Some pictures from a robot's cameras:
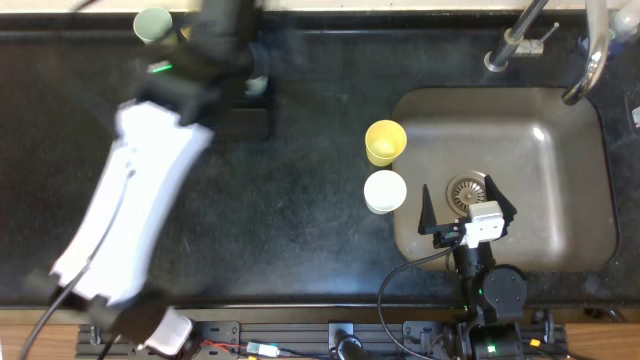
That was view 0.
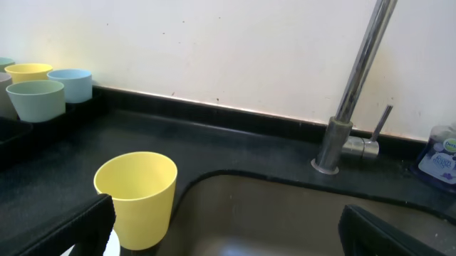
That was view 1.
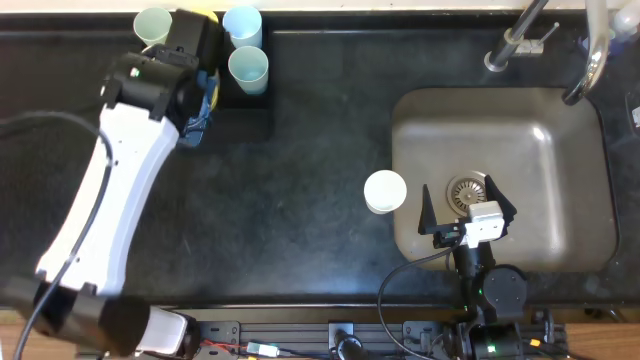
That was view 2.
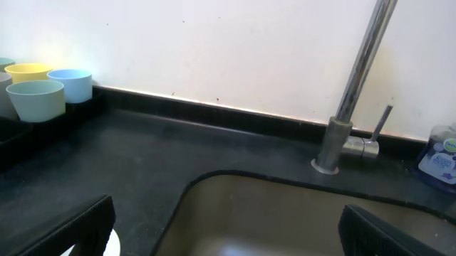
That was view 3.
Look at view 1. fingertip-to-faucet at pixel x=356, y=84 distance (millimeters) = 338
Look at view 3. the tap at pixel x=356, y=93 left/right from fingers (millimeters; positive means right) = 193
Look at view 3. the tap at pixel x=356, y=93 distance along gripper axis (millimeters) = 274
